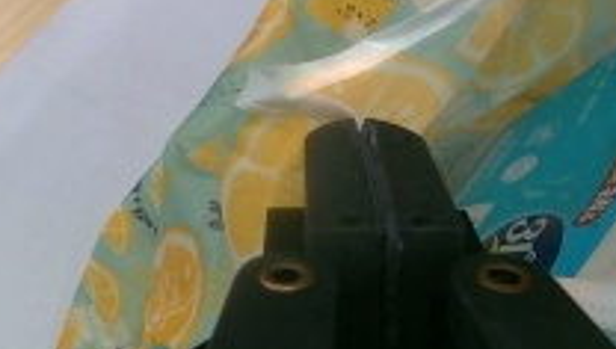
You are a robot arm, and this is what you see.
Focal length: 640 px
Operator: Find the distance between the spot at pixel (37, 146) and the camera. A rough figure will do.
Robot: 0.36 meters.
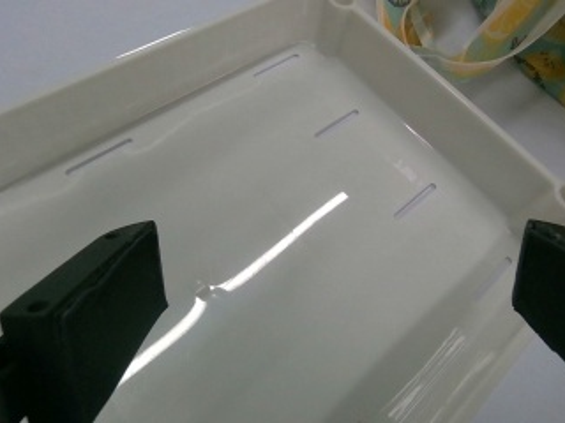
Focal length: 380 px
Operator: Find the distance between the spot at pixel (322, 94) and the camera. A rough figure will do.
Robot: 0.23 meters.
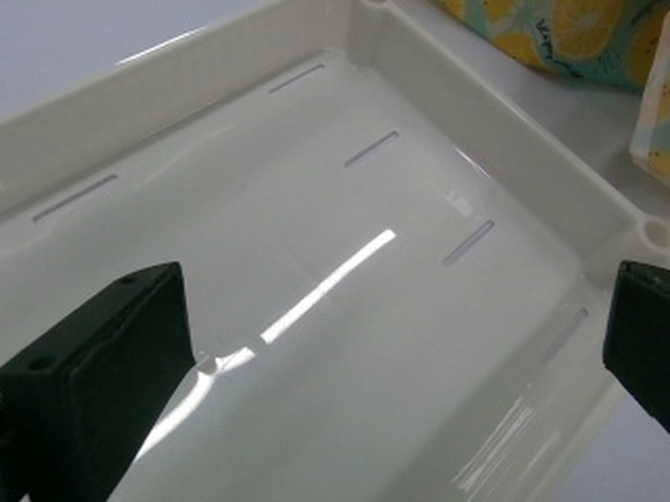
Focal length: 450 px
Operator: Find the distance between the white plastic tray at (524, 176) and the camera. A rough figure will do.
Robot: 0.20 meters.
